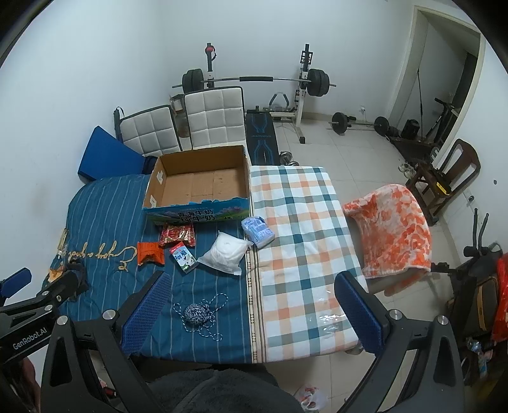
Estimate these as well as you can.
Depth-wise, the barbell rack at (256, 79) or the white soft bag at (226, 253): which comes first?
white soft bag
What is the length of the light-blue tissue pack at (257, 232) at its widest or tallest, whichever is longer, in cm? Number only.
10.2
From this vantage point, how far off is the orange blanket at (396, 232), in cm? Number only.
57.1
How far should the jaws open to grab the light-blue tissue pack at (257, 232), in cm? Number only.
6.8
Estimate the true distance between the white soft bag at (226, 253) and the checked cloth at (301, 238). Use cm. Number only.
23.3
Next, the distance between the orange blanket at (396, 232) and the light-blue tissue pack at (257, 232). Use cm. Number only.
51.3
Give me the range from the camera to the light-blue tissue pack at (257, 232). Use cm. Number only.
56.2
